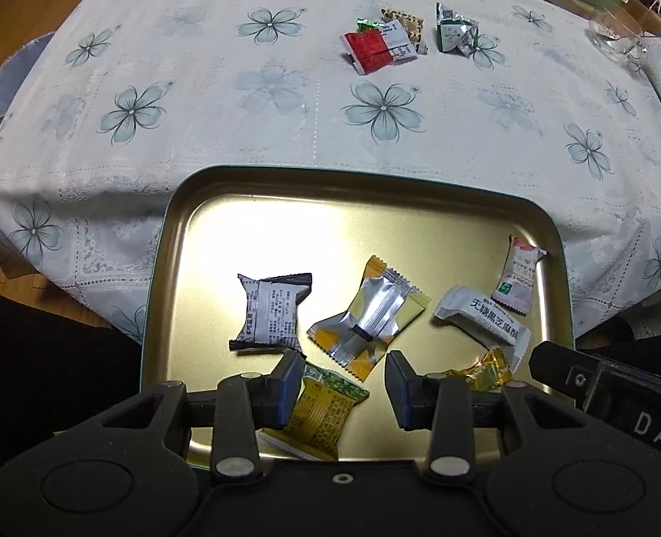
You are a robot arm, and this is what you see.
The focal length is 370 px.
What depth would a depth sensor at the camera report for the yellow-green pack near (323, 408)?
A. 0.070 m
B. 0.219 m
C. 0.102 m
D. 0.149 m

B

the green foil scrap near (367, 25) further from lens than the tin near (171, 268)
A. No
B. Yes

B

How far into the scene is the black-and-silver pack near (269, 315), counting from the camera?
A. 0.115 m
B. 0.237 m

B

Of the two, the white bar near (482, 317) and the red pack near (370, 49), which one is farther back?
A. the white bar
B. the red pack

B

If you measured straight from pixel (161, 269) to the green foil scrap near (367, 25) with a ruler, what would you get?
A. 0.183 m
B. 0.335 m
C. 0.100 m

B

